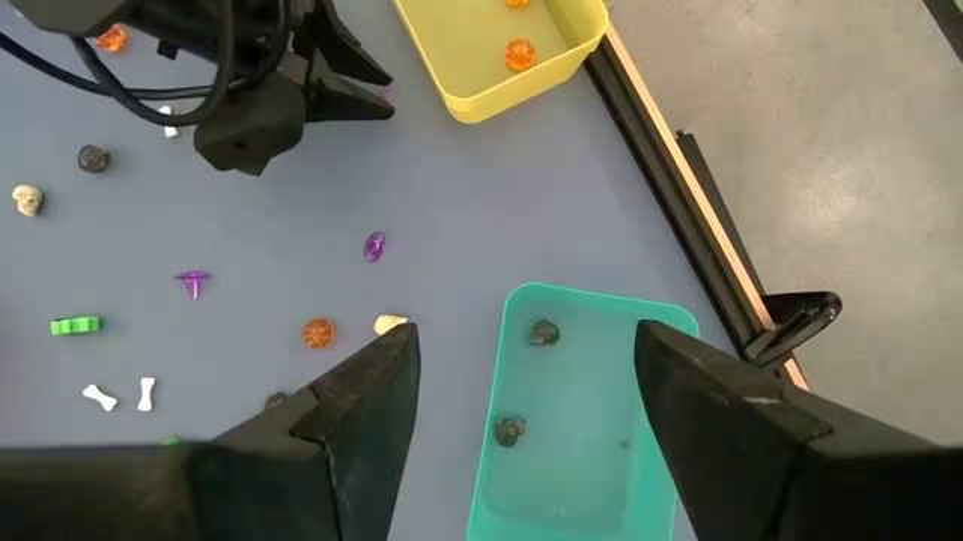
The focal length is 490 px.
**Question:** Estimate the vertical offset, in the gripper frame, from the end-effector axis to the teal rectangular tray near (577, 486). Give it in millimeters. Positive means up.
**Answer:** -227

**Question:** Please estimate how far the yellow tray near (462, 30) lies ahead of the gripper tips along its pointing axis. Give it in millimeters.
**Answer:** 346

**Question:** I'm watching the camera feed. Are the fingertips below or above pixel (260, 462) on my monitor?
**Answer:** above

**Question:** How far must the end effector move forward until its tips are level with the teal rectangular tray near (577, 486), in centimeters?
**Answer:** 19.2

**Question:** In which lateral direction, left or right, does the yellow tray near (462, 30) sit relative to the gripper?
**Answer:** left

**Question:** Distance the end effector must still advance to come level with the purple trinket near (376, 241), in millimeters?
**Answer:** 271

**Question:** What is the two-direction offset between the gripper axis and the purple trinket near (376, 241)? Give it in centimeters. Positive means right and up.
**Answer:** (-9.1, -5.9)

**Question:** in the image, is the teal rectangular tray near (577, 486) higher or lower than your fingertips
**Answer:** lower

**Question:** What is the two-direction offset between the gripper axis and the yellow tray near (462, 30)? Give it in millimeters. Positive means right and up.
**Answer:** (-24, 98)

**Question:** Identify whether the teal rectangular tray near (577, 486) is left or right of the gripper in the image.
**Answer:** right

